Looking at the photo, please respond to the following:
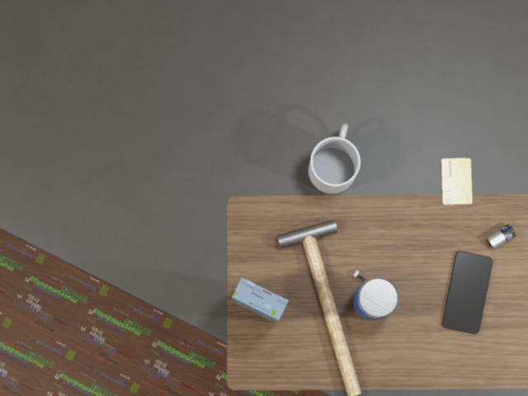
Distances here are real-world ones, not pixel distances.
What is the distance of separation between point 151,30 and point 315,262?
0.542m

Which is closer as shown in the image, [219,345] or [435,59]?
[435,59]

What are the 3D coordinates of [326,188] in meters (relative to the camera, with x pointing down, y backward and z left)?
(-0.017, -2.482, -0.114)

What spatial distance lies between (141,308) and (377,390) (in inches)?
35.63

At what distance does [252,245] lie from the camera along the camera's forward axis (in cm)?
252.4

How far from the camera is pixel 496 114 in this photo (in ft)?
8.392

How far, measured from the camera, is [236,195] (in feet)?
8.320

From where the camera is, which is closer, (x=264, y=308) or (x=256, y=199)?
(x=264, y=308)

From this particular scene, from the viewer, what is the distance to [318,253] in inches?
98.42

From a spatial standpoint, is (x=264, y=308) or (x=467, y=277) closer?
(x=264, y=308)

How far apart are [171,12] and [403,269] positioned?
657mm

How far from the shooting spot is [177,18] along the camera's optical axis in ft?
8.456

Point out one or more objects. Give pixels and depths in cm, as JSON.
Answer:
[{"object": "battery", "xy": [501, 236], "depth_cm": 250.2}, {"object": "hammer", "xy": [325, 294], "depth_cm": 248.8}]

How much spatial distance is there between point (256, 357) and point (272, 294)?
20.5 centimetres

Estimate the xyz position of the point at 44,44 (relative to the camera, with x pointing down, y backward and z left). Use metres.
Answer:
(-0.293, -2.570, 0.418)

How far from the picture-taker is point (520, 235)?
2529mm

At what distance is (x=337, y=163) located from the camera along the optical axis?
254.0 cm

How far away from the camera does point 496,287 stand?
2.516 metres
